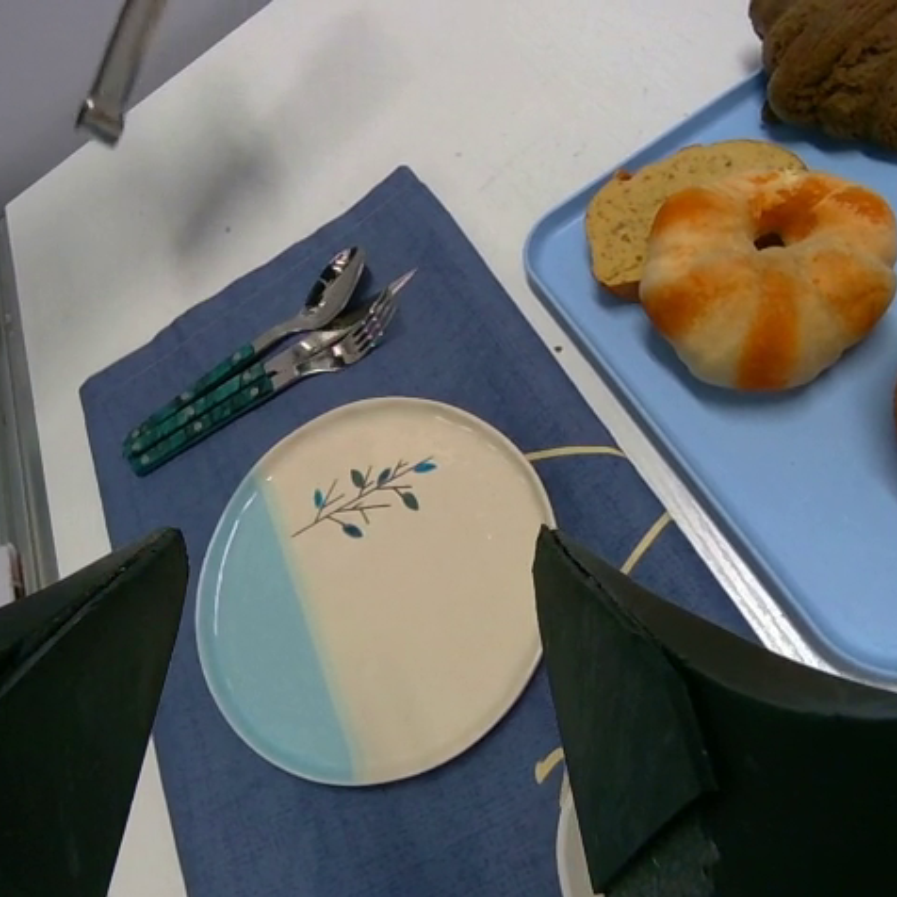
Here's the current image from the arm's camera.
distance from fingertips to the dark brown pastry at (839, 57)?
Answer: 38.0 centimetres.
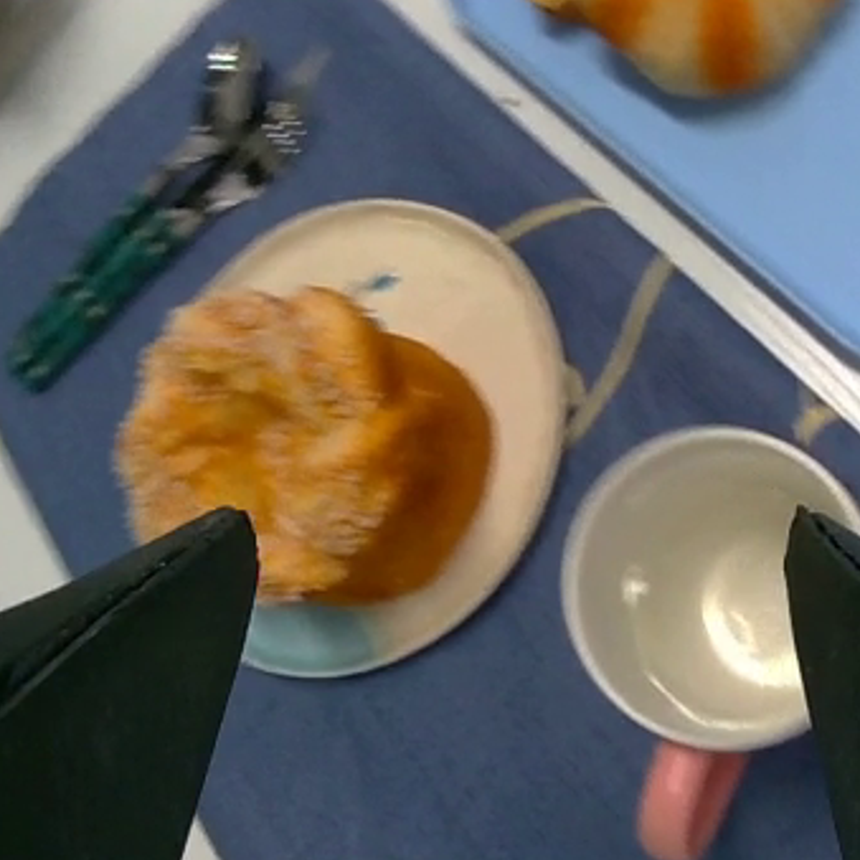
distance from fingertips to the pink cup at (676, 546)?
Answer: 14.4 centimetres.
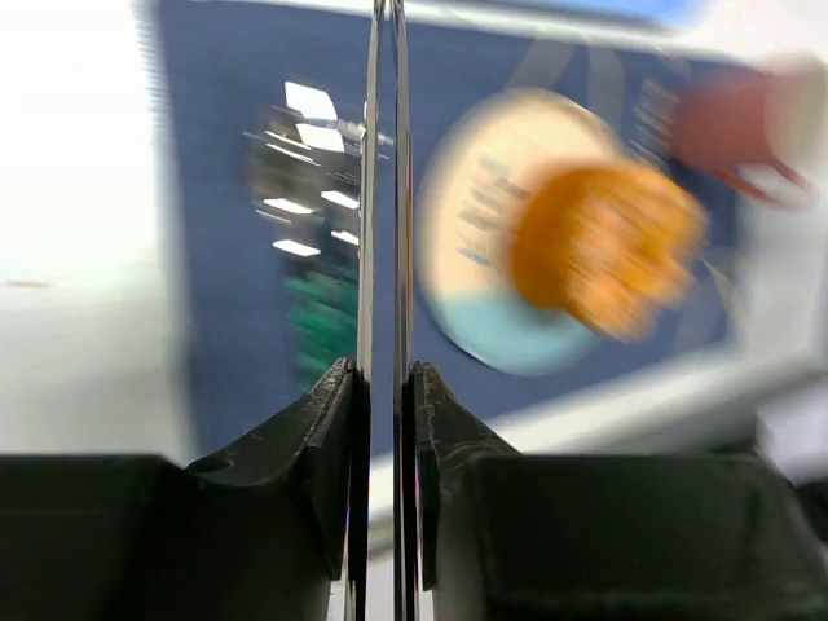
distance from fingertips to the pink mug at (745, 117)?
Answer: 37.8 centimetres.
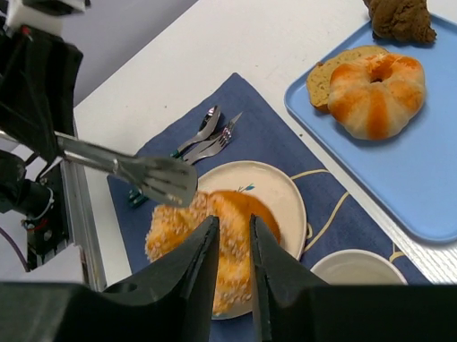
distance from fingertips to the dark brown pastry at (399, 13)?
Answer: 41.9 centimetres.
